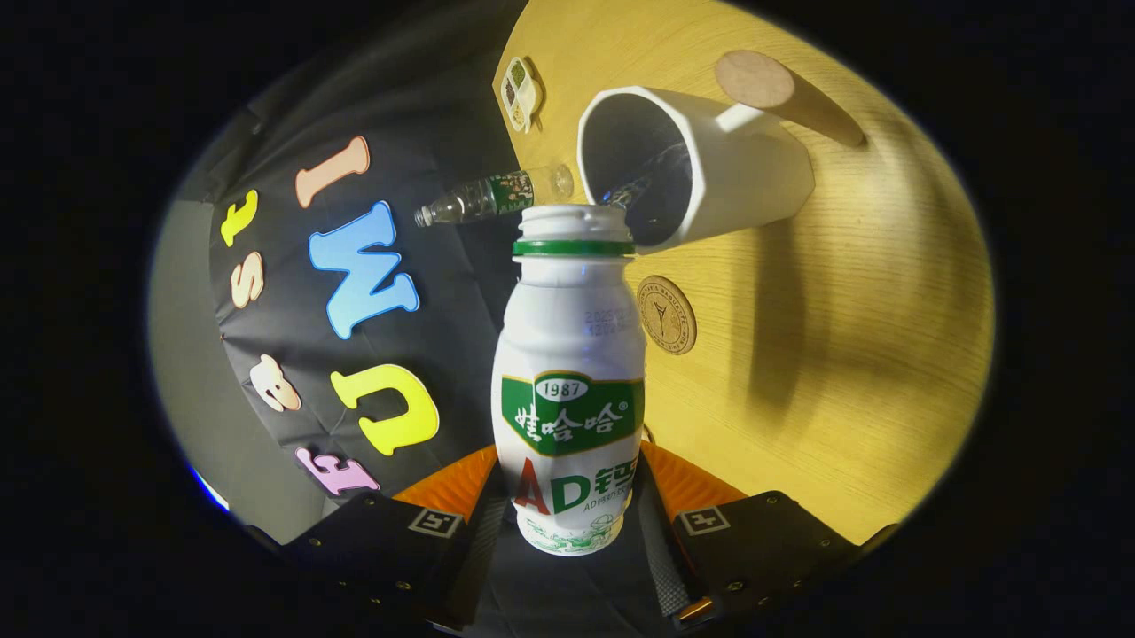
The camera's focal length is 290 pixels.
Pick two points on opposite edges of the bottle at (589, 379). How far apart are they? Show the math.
True span ≈ 4.9 cm
Opposite edges: (492, 378), (643, 381)
Apparent span = √((643 − 492)² + (381 − 378)²) = 151 px
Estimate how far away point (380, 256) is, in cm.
57.8
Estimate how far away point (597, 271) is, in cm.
8.1
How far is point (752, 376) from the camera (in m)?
0.21
